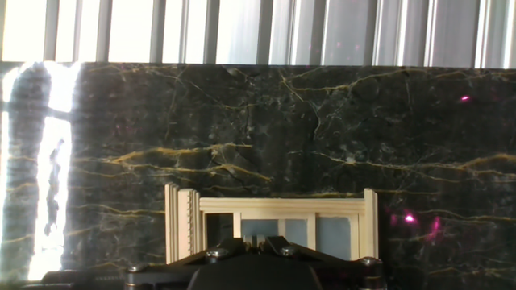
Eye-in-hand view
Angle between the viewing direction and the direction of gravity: 1 deg
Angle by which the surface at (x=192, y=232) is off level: 42 deg
